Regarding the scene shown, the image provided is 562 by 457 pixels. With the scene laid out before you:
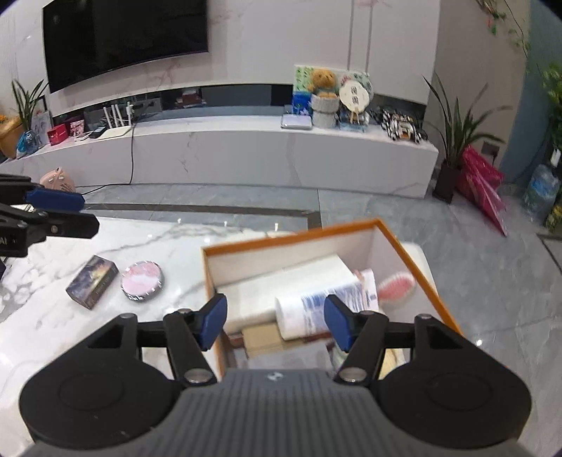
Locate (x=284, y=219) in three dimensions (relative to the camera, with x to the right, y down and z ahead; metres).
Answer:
(0.040, -0.091, 1.175)

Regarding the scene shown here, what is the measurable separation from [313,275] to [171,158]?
4.037 ft

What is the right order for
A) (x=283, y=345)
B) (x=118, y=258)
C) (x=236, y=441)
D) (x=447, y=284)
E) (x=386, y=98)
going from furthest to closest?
(x=386, y=98) > (x=447, y=284) > (x=118, y=258) > (x=283, y=345) > (x=236, y=441)

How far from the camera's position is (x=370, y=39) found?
99.5cm

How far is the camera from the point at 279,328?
24.7 cm

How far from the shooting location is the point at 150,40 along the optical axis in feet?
3.173

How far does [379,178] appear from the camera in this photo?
4.185ft

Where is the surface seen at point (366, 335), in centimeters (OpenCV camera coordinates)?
(2.9, 3.1, 7.8)

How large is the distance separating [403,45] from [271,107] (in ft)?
2.702

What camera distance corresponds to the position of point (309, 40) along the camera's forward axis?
3.419ft

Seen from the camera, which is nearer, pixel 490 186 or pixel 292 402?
pixel 292 402

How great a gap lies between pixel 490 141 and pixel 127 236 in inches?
79.75

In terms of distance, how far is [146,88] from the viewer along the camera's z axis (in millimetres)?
1231

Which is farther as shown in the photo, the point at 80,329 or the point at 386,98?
the point at 386,98

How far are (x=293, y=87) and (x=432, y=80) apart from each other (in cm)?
79.6

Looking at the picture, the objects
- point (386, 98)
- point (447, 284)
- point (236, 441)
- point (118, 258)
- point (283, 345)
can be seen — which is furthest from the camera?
point (386, 98)

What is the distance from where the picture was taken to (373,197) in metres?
1.310

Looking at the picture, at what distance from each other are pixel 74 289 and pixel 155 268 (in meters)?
0.143

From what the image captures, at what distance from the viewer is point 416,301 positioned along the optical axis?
0.248 m

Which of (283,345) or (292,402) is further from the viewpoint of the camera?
(283,345)

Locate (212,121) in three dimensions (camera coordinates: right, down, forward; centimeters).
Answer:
(-33.1, -62.2, 127.2)

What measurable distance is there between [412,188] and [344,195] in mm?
397

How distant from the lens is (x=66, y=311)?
31.1cm
